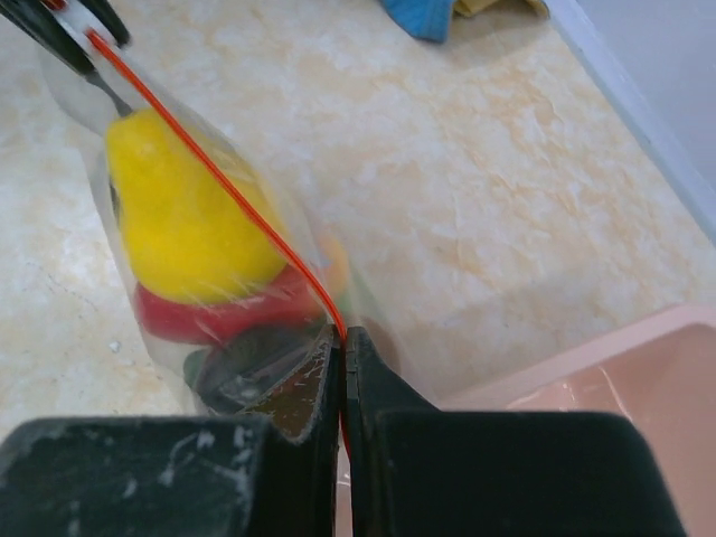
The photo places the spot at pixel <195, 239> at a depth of 17.6 centimeters.
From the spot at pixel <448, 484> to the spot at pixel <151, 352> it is 34.4 centimeters.
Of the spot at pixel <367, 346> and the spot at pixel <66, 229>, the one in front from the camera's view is the spot at pixel <367, 346>.
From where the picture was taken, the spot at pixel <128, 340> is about 33.2 centimeters away.
